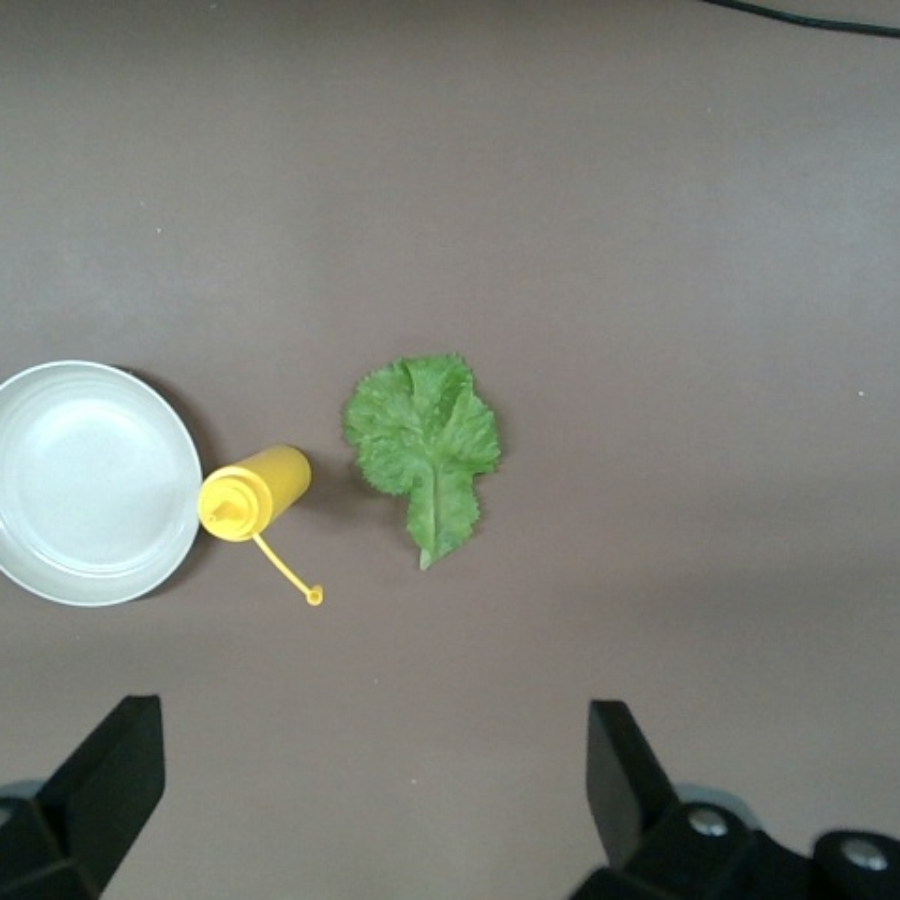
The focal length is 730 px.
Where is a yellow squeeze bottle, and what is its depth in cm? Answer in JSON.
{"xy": [244, 497], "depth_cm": 44.3}
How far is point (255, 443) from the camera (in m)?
0.592
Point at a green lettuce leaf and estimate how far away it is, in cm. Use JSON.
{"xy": [419, 430], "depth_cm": 56.7}
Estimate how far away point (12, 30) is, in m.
0.554
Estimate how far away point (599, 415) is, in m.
0.579
